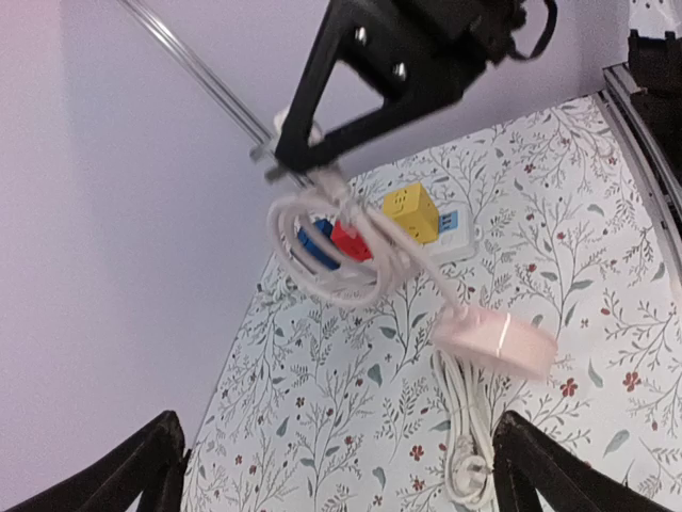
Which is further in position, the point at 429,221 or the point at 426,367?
the point at 429,221

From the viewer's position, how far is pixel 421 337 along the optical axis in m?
0.43

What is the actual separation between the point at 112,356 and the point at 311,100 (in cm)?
55.4

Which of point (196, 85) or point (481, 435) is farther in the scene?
point (196, 85)

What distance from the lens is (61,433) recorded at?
1.285 ft

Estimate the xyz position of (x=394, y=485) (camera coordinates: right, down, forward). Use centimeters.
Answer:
(6.0, 24.7, 32.5)

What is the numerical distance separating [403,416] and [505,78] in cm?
59.9

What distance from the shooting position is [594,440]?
0.771 feet

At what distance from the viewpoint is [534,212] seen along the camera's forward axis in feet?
1.42

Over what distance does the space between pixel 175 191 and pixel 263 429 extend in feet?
1.51

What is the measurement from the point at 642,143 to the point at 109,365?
2.836ft

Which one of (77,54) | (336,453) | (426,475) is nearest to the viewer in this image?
(426,475)

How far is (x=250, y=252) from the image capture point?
2.526 ft

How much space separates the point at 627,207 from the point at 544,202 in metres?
0.12

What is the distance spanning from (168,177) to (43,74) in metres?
0.33

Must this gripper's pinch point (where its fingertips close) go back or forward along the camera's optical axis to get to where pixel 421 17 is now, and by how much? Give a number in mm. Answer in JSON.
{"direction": "forward", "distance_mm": 20}

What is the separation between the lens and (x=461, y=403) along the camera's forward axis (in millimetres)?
315

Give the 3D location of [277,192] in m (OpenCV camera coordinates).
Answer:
(-0.148, -0.141, 0.871)

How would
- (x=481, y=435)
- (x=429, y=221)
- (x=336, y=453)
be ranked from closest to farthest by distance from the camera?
(x=481, y=435) < (x=336, y=453) < (x=429, y=221)

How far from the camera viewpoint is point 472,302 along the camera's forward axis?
0.41 metres

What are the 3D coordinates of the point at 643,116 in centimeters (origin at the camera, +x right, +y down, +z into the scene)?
(44.9, -19.7, 38.0)

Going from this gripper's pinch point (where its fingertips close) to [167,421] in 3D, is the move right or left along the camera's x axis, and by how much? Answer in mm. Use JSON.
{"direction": "left", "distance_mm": 47}

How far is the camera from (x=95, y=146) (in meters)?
0.53

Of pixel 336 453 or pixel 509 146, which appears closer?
pixel 336 453

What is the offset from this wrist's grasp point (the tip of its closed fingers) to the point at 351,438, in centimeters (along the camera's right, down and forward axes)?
(1.5, 17.3, 30.4)

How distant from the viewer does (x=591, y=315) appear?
0.31 metres

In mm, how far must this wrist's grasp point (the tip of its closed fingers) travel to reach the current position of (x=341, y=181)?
102
